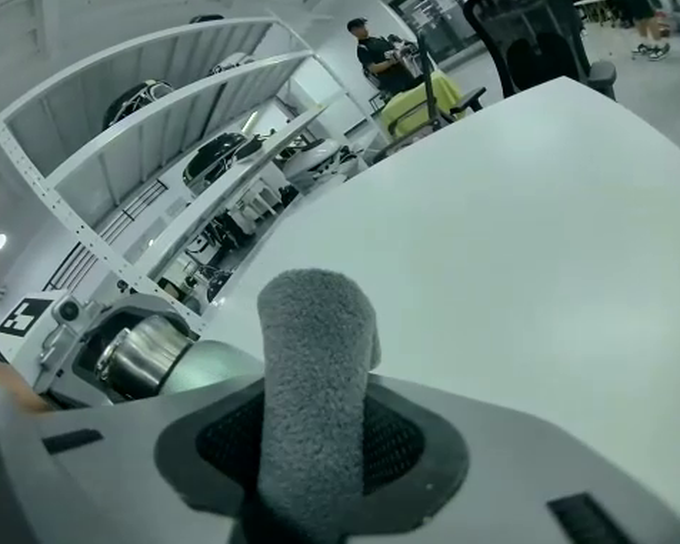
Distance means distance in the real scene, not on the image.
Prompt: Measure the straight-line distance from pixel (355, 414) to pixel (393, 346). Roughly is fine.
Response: About 10 centimeters apart.

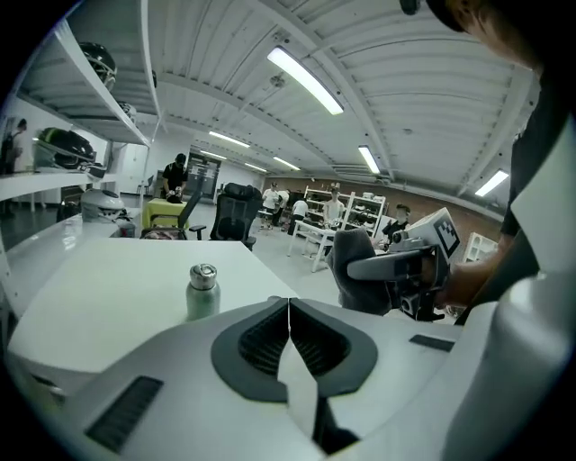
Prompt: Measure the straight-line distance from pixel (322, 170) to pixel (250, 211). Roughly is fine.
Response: About 425 centimeters apart.

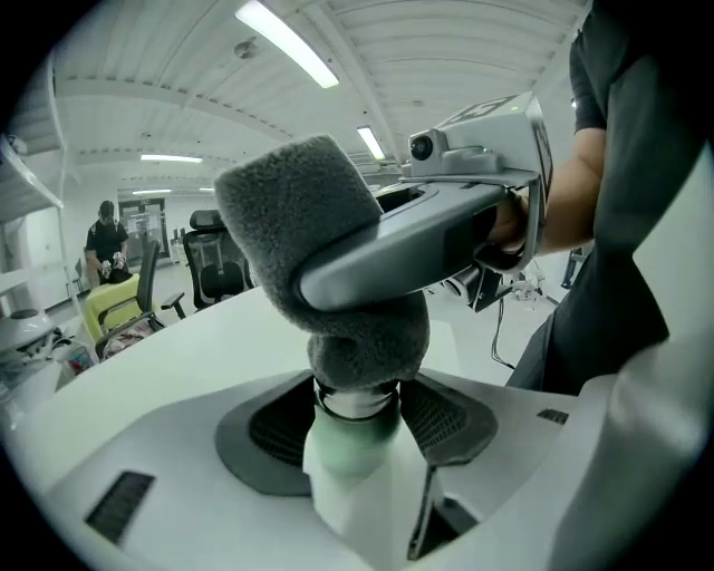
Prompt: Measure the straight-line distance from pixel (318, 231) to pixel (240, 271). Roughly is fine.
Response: About 135 centimeters apart.

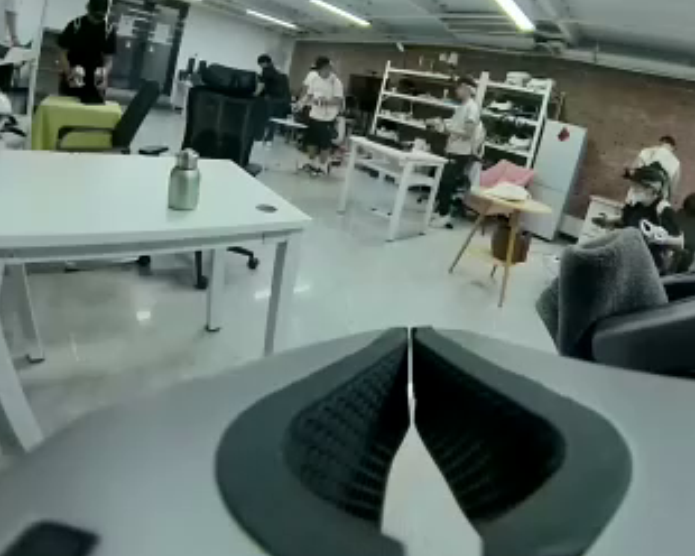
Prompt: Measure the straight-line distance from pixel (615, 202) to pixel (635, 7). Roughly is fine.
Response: About 226 centimeters apart.

